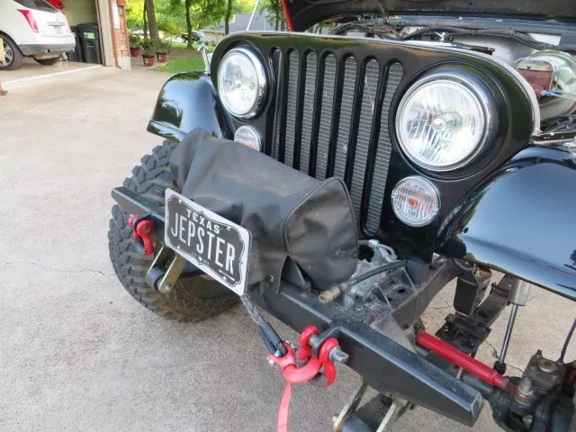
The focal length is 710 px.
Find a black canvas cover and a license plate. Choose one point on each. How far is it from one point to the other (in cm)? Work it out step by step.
Black canvas cover: pixel (271, 208), depth ~ 167.3 cm
License plate: pixel (208, 241), depth ~ 177.3 cm
Gap in the image plane ~ 17.9 cm
Depth gap = 177.3 - 167.3 = 10.0 cm
Straight-line distance = sqrt(gap in the image plane**2 + depth gap**2) = sqrt(17.9**2 + 10.0**2) = 20.5 cm
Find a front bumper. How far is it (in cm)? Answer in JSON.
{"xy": [352, 338], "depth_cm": 161.1}
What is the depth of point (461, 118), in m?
1.680
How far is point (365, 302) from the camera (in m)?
1.795
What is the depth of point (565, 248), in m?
1.543
